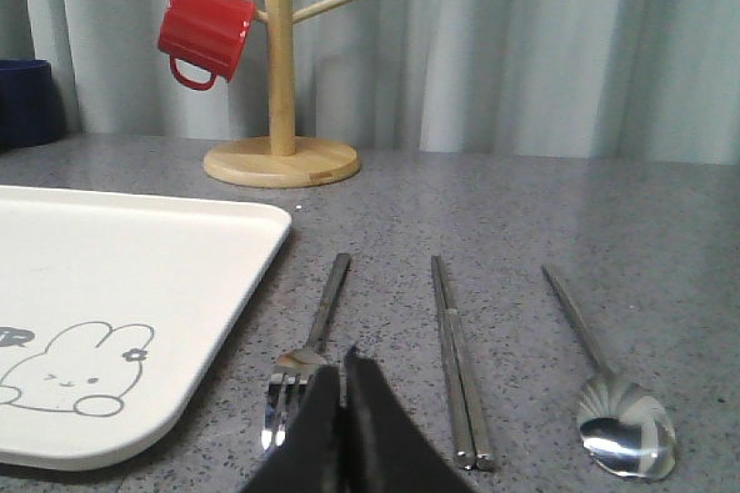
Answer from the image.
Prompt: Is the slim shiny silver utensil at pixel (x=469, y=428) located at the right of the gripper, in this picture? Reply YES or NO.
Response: YES

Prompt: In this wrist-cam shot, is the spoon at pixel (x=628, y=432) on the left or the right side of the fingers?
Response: right

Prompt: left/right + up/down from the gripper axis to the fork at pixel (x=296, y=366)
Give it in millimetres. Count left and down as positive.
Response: [21, 72]

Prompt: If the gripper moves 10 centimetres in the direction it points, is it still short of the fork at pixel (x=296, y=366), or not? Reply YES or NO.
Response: YES

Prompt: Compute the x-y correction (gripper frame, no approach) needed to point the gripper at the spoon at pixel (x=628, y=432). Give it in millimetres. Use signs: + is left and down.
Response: [-109, 84]

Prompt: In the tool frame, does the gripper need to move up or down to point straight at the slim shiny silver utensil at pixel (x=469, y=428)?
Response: down

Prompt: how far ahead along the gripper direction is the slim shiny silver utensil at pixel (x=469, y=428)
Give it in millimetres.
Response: 108

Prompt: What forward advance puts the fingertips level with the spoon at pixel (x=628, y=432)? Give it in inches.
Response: 4.0

